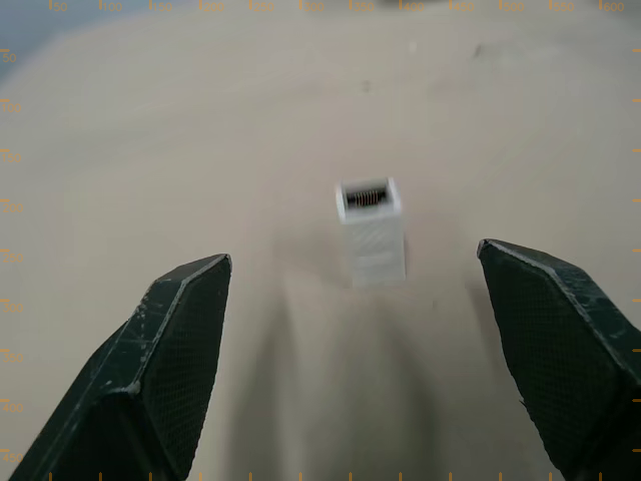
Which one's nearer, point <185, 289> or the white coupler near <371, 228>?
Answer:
Point <185, 289>.
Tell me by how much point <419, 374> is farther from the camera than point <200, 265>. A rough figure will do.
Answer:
21 mm.
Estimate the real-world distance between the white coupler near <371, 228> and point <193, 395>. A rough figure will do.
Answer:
69 mm.
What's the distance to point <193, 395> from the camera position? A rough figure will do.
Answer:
73 mm.
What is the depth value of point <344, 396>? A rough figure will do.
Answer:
110 mm.
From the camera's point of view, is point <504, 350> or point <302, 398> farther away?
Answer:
Point <302, 398>.
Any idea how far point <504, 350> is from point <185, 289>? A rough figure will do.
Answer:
70 mm.
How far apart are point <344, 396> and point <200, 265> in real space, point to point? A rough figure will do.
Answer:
55 mm.
